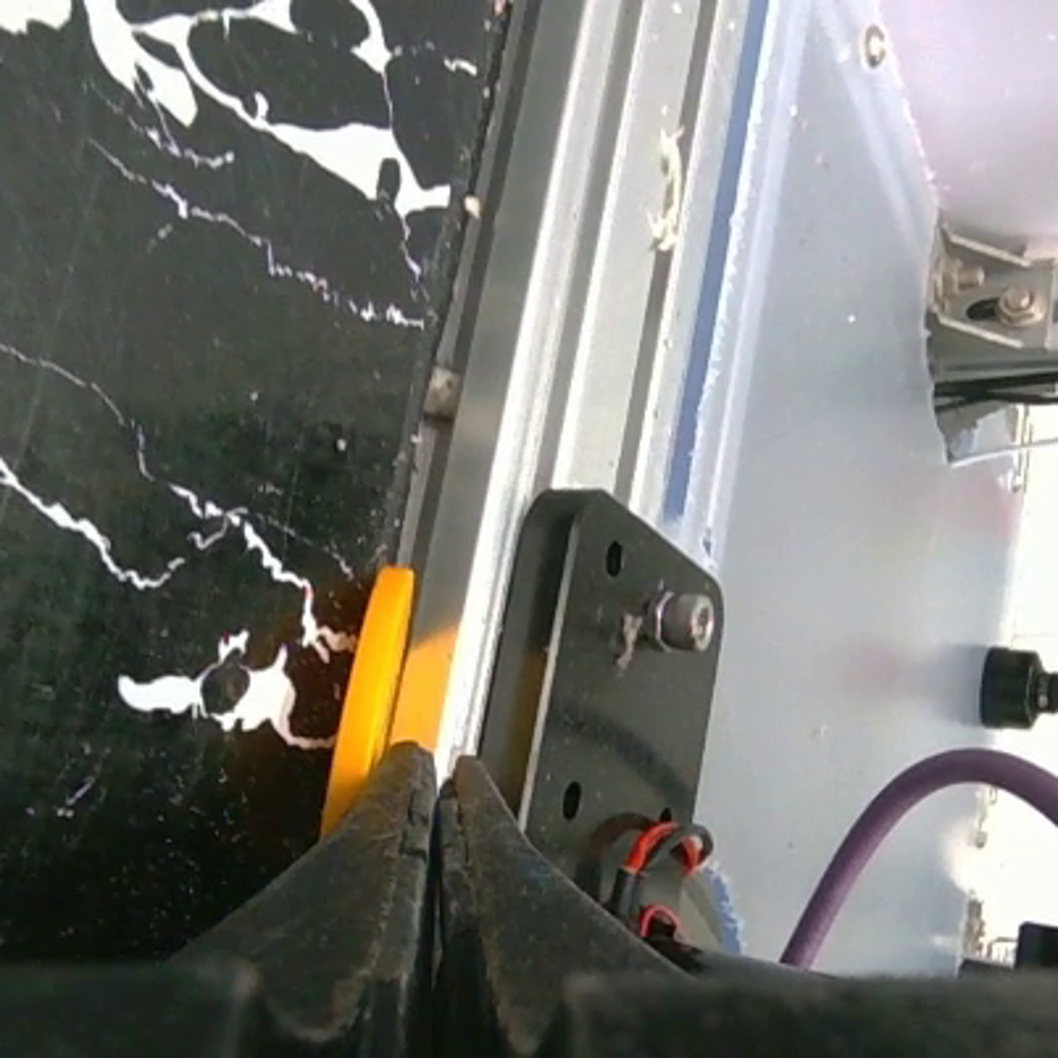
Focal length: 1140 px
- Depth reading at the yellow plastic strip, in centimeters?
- 13.8 centimeters
